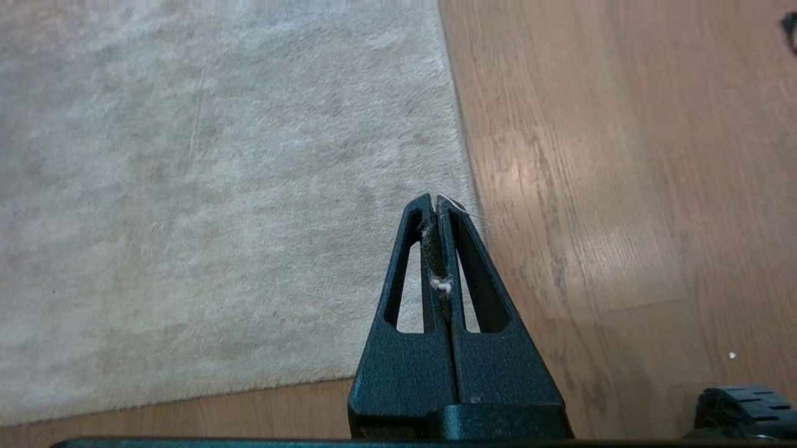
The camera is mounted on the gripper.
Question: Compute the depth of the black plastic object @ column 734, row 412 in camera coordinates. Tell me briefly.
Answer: 46.5 centimeters from the camera.

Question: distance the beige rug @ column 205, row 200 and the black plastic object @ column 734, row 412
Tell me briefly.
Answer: That's roughly 80.6 centimeters.

